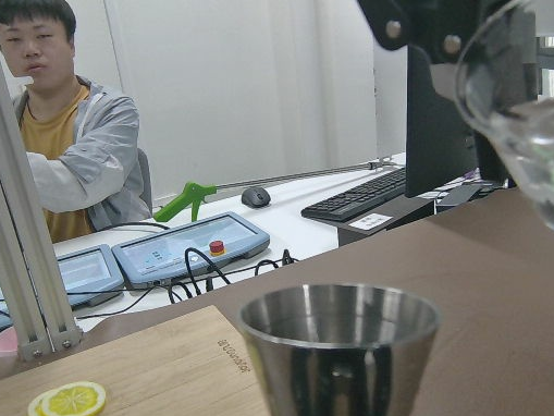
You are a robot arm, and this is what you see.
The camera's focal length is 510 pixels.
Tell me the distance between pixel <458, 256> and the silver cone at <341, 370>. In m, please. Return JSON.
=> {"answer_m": 0.70}
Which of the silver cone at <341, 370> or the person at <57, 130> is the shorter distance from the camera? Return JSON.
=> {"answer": "silver cone"}
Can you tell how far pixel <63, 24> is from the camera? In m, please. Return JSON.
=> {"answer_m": 1.30}
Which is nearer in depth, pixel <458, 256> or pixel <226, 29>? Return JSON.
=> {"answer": "pixel <458, 256>"}
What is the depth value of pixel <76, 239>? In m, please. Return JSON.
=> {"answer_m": 1.30}
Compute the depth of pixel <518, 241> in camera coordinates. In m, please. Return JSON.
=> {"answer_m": 0.77}
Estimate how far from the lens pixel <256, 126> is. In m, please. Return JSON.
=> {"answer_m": 2.87}
